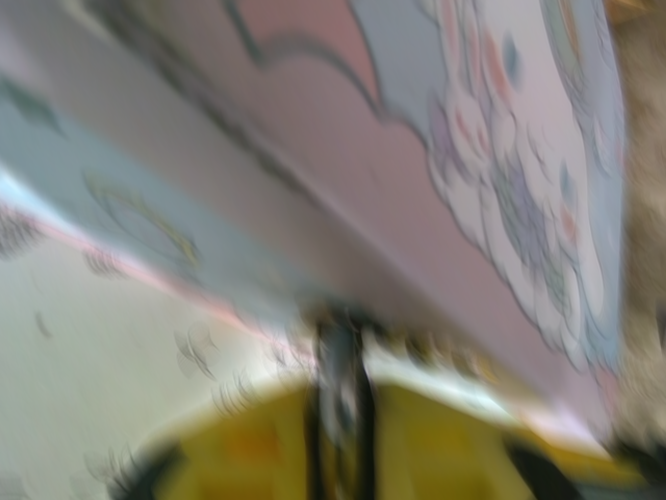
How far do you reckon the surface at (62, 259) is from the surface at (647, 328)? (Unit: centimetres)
about 63.7 cm
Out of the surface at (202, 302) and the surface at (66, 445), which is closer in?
the surface at (66, 445)
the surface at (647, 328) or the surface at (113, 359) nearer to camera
the surface at (113, 359)
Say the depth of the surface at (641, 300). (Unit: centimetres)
about 52.1 cm
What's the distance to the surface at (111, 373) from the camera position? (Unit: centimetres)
about 8.7 cm
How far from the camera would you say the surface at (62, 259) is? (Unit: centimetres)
about 8.1 cm
